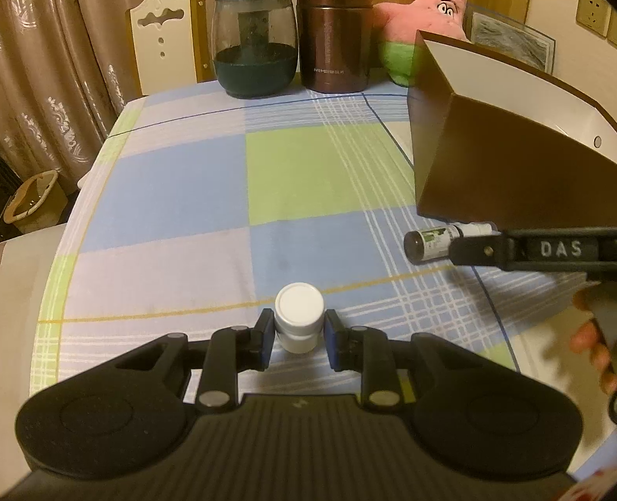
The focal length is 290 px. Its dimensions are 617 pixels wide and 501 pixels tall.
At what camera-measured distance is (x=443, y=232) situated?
8.17 inches

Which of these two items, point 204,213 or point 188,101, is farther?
point 188,101

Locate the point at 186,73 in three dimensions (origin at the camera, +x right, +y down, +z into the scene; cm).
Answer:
(-38.1, -55.6, 73.5)

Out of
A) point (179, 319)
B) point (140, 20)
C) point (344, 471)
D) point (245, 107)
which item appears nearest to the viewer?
point (344, 471)

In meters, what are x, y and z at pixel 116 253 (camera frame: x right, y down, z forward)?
(-0.170, 0.003, 0.219)

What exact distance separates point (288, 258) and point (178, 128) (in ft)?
0.84

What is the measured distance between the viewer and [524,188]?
0.19 meters

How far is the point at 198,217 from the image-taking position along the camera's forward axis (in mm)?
243

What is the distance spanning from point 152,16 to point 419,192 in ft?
3.27

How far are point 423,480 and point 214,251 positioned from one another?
0.700ft

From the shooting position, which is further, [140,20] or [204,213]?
[140,20]

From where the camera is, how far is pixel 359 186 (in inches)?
10.51

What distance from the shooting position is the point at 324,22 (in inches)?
11.79

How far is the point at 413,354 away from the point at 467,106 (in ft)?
0.53

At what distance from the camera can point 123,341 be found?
17.4cm

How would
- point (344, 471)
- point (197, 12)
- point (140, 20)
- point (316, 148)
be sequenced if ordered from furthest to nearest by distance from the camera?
1. point (140, 20)
2. point (197, 12)
3. point (316, 148)
4. point (344, 471)

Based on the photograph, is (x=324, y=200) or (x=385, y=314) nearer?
(x=385, y=314)

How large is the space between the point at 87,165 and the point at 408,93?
1638mm

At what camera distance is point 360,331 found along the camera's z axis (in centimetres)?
10.5

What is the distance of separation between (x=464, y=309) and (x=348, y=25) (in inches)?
14.55

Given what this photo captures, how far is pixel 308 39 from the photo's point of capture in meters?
0.33

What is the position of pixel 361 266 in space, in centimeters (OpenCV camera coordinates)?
(4.0, 1.2, 21.7)

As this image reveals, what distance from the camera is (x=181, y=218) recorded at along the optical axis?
24.3cm
